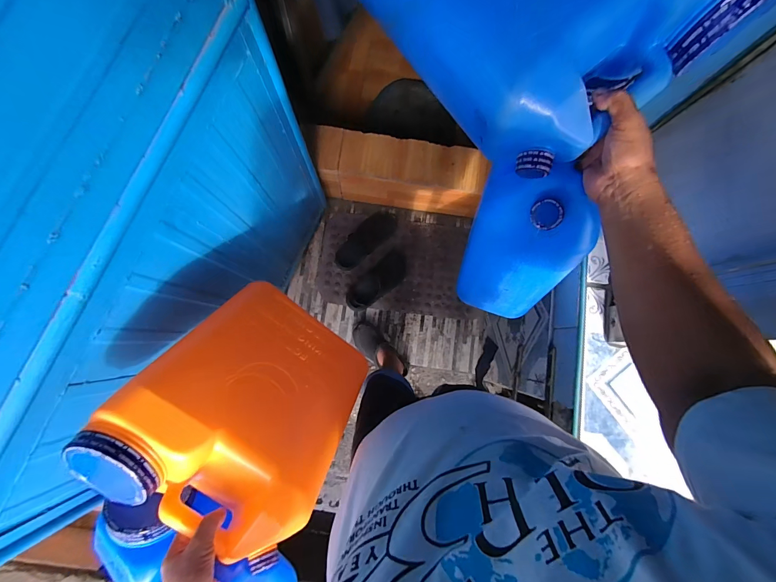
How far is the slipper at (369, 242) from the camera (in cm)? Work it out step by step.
Edges: (335, 263), (394, 214)
True size parallel to the image plane: about 29.7 cm
Size in pixels = sqrt((394 - 335)^2 + (263 - 214)^2) = 77 px
Focal length: about 340 px
Depth = focal length * true size / size in pixels = 340 * 29.7 / 77 = 131.1 cm
